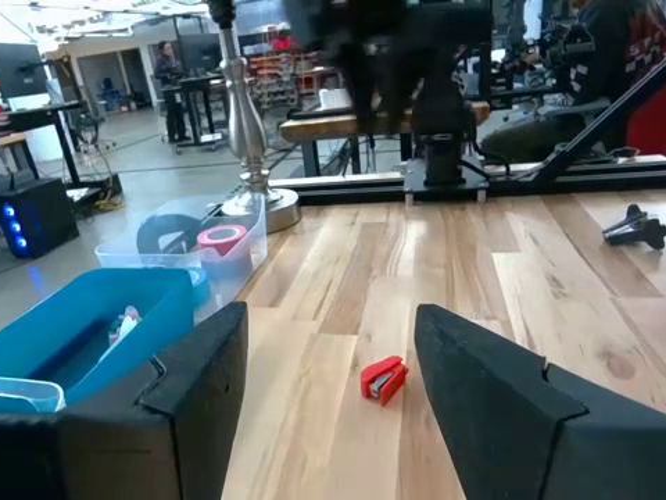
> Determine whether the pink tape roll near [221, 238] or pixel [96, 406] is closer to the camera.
pixel [96, 406]
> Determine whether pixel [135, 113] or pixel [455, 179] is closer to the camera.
pixel [455, 179]
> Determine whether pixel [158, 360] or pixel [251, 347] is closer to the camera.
pixel [158, 360]
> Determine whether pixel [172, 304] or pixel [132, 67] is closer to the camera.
pixel [172, 304]
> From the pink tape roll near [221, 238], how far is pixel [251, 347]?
about 17.6 centimetres
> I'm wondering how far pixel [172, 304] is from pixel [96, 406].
about 35.1 centimetres
